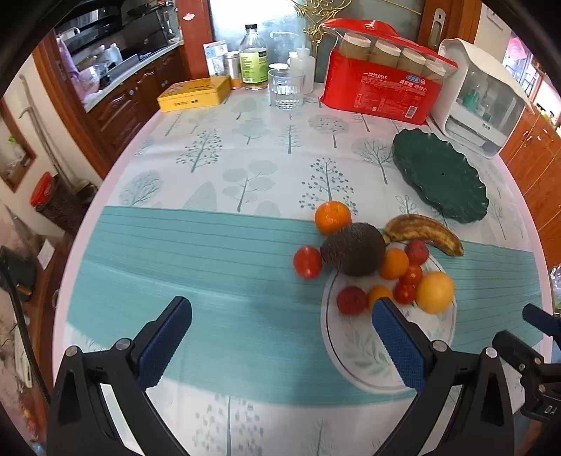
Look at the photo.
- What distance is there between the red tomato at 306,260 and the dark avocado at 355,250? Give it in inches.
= 2.1
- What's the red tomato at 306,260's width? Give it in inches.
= 1.3
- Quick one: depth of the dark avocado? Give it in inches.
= 8.3
